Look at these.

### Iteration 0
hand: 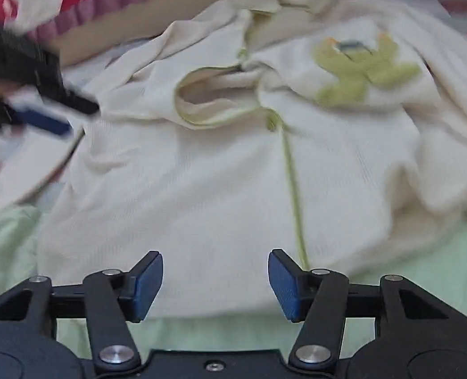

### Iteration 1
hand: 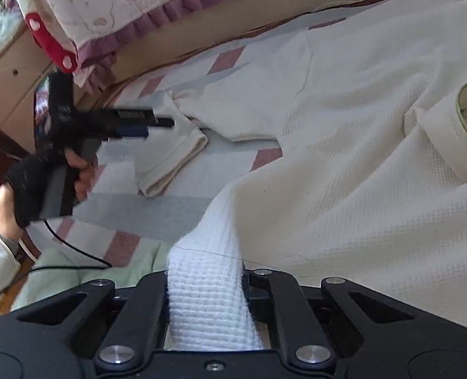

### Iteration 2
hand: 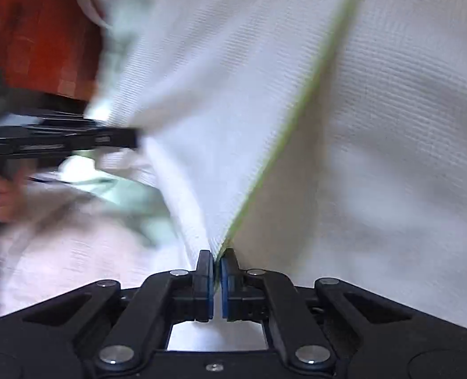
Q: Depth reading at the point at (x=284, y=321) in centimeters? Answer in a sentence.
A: The distance between the lens and the point at (x=284, y=321) is 7.0 centimetres.
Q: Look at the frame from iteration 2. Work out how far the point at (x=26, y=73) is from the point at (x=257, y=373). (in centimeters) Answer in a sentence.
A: The point at (x=26, y=73) and the point at (x=257, y=373) are 83.5 centimetres apart.
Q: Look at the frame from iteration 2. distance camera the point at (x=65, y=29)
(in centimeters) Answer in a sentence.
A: The camera is separated from the point at (x=65, y=29) by 65.4 centimetres.
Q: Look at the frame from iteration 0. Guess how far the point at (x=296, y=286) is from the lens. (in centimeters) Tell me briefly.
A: The point at (x=296, y=286) sits 9.6 centimetres from the camera.
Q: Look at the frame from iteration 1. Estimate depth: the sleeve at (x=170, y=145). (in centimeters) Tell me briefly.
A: The sleeve at (x=170, y=145) sits 50.6 centimetres from the camera.
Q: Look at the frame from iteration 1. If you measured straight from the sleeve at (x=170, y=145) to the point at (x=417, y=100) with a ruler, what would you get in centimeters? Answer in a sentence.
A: The sleeve at (x=170, y=145) and the point at (x=417, y=100) sit about 36.0 centimetres from each other.
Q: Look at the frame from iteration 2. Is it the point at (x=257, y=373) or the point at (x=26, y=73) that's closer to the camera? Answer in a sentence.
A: Of the point at (x=257, y=373) and the point at (x=26, y=73), the lower depth value goes to the point at (x=257, y=373).
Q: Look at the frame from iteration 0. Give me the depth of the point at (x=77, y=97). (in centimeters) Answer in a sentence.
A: The point at (x=77, y=97) appears at a camera distance of 23.0 centimetres.
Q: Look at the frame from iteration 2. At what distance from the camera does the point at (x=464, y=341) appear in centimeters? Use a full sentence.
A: The distance between the camera and the point at (x=464, y=341) comes out to 5.5 centimetres.
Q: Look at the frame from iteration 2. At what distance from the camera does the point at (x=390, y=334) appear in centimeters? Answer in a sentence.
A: Measured from the camera, the point at (x=390, y=334) is 6.1 centimetres away.
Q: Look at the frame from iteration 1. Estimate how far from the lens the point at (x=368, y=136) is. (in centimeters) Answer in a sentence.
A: By my estimate, the point at (x=368, y=136) is 28.7 centimetres from the camera.
